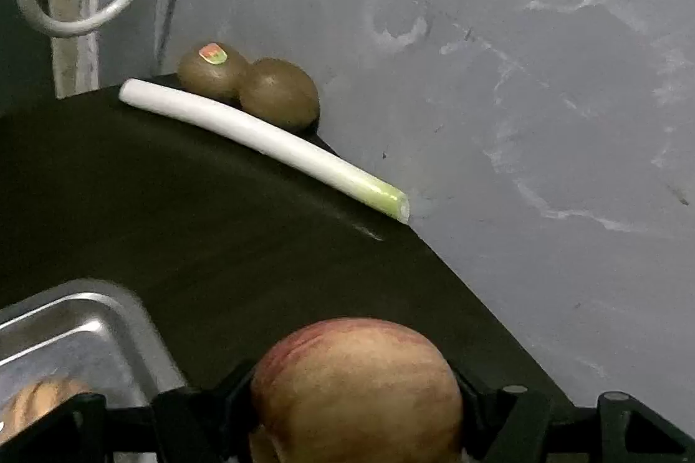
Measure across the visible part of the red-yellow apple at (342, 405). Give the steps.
Real size: about 5.1 cm
Edges: (255, 408), (463, 402)
Size in the image = sqrt((463 - 255)^2 + (408 - 402)^2) = 208 px
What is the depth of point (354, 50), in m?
0.31
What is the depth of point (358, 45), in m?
0.31
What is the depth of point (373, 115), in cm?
32.4
